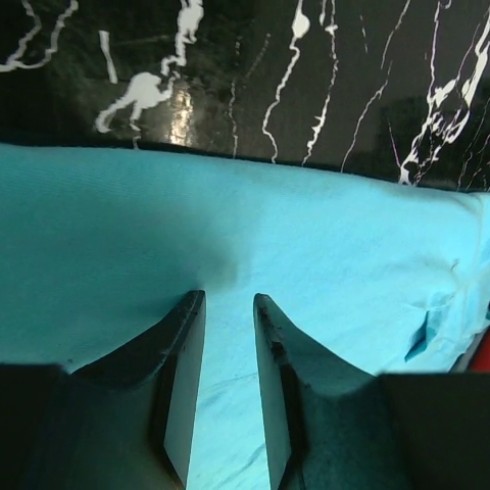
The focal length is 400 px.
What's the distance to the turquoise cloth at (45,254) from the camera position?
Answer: That's 0.104 meters.
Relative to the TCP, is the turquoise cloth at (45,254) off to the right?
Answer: No.
